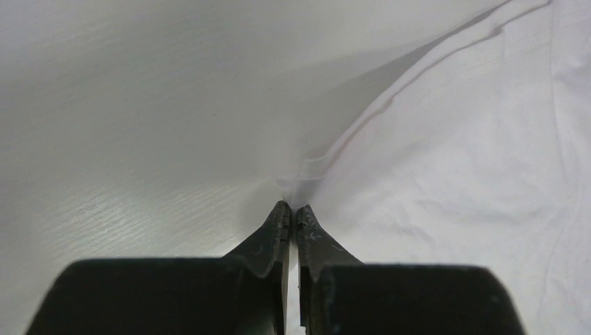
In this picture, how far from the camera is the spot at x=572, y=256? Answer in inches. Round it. approx. 11 inches
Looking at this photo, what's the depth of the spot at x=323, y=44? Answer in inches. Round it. approx. 6 inches
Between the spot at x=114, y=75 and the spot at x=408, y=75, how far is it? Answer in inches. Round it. approx. 6 inches
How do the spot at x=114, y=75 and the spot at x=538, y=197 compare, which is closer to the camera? the spot at x=114, y=75
